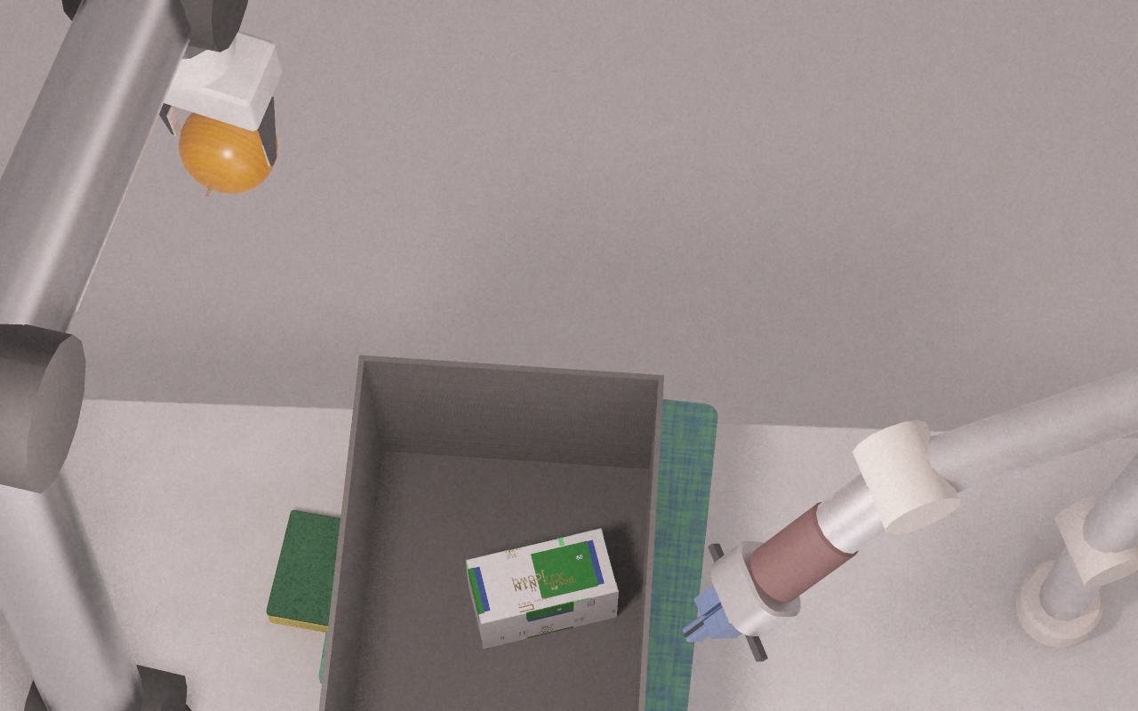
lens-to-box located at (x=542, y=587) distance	2.09 meters
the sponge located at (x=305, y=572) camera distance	2.15 meters
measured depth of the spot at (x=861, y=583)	2.18 meters
